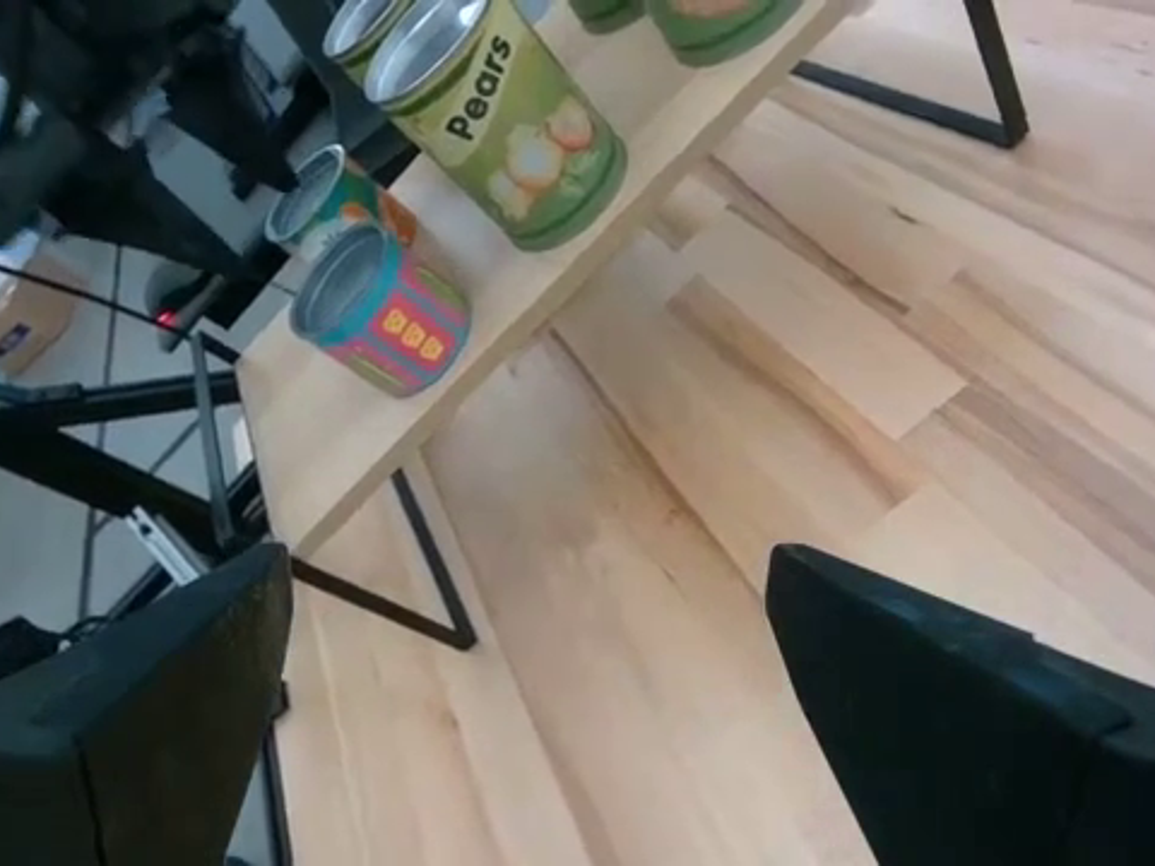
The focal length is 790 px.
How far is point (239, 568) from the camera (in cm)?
9.5
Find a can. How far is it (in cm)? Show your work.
Pixel: (470, 85)
Opposite edges: (446, 170), (556, 60)
Span in the image = sqrt((556 - 446)^2 + (170 - 60)^2) = 156 px
Physical span: about 6.2 cm
Depth = focal length * physical span / span in the image = 790 * 6.2 / 156 = 31.4 cm
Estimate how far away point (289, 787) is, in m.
0.524
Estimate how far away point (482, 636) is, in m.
0.474
